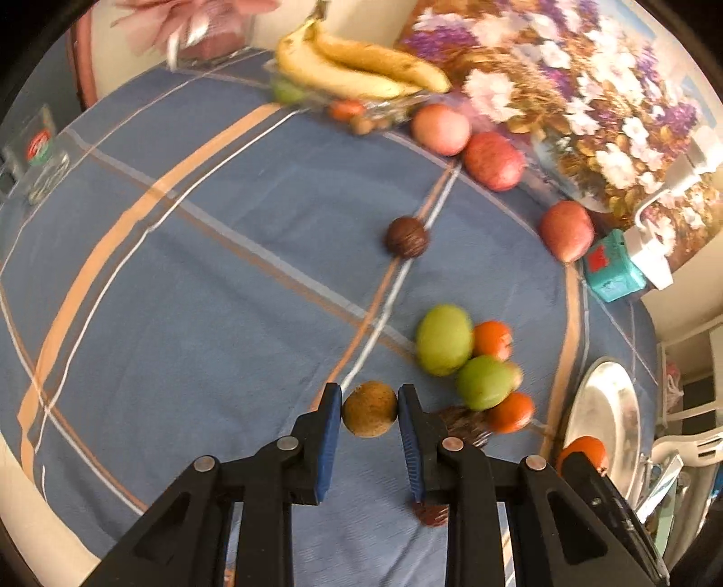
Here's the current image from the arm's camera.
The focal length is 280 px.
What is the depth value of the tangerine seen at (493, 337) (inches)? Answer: 7.4 inches
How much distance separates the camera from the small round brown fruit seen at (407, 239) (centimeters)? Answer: 19.7 centimeters
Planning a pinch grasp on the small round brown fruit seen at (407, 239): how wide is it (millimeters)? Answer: 33 millimeters
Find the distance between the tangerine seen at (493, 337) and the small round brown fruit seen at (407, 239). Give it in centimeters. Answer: 9.6 centimeters
